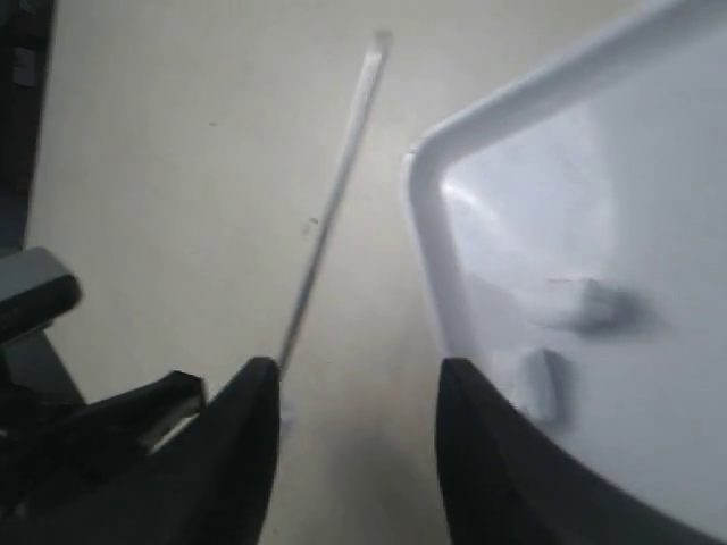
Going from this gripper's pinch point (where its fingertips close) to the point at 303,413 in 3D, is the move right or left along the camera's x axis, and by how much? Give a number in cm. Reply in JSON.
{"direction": "left", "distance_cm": 3.5}

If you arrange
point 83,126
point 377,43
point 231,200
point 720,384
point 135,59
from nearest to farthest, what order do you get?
point 720,384 < point 377,43 < point 231,200 < point 135,59 < point 83,126

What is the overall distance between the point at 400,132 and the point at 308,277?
10.7cm

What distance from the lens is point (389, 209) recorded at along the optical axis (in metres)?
0.295

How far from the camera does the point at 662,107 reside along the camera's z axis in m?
0.198

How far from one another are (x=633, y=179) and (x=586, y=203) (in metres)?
0.019

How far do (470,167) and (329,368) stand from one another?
14.4 centimetres

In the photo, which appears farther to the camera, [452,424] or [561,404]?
[561,404]

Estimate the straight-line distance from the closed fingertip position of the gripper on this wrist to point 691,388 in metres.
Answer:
0.133

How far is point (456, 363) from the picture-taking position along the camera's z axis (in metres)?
0.113

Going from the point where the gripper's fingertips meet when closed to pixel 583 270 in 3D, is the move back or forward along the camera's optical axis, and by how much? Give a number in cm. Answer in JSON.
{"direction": "forward", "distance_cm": 9.8}

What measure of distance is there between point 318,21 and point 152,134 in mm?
225

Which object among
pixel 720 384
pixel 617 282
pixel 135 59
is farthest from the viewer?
pixel 135 59

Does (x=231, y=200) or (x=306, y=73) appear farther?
(x=231, y=200)

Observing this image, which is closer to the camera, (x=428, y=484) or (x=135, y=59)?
(x=428, y=484)

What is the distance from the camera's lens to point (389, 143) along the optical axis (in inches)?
11.67

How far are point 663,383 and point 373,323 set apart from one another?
0.145 meters

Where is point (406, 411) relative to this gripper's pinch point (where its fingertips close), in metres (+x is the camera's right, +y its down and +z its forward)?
(0.023, 0.050, 0.163)

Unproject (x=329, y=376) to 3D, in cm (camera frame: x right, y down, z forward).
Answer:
(-1.8, 7.4, 32.5)

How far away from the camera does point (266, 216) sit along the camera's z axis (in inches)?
14.73

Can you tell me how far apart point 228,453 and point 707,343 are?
0.563 ft

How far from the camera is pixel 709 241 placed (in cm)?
18.7

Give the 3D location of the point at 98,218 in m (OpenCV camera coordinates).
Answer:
(-0.270, -0.031, 0.578)

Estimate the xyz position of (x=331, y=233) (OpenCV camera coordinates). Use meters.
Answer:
(-0.018, -0.009, 0.327)

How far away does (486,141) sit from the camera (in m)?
0.250

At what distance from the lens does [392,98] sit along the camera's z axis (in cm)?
29.6

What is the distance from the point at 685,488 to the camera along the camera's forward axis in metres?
0.191
